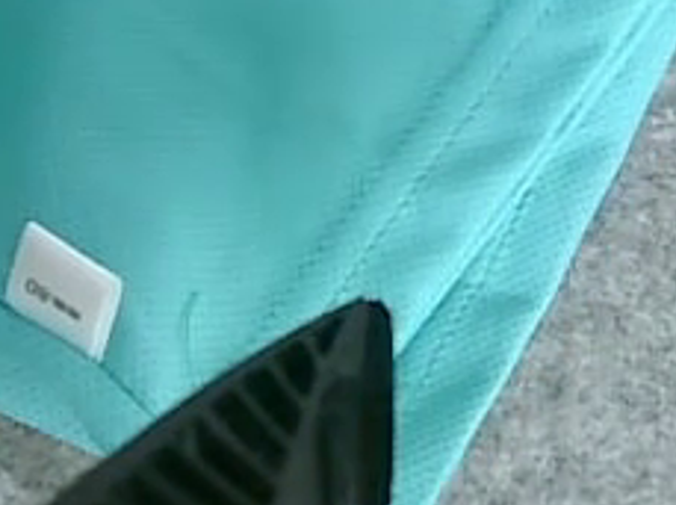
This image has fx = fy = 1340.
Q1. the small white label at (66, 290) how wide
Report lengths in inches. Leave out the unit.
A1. 0.4

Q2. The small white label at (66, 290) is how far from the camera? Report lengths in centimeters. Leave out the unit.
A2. 18.6

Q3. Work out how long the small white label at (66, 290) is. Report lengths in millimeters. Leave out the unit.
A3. 16

